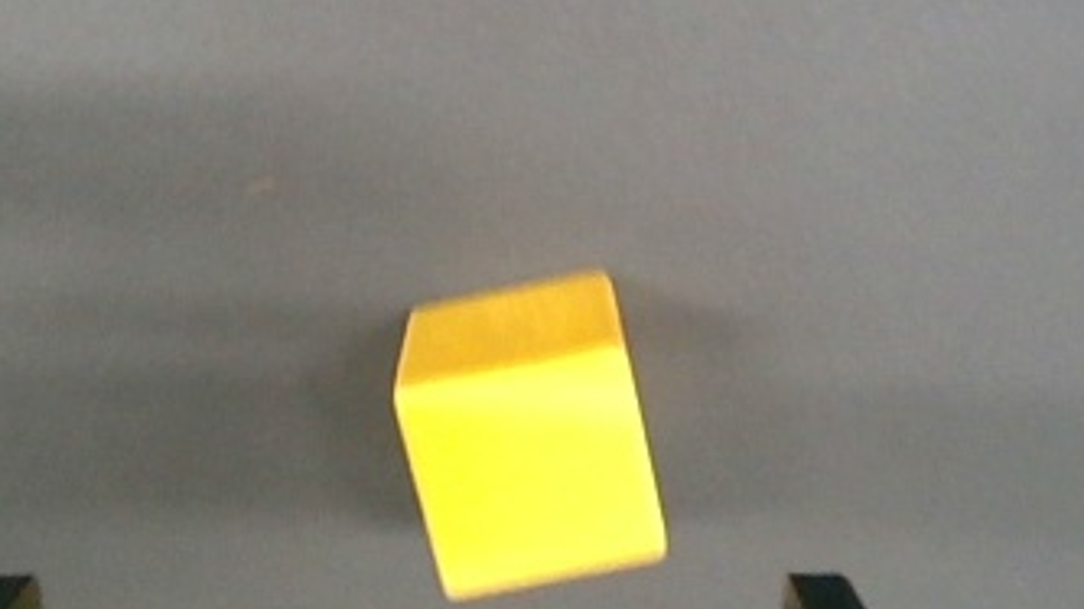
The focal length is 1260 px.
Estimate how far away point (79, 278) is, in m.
0.307
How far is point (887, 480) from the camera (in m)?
0.318
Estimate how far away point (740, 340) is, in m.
0.310
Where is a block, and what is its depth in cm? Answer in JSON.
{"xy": [528, 434], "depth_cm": 25.7}
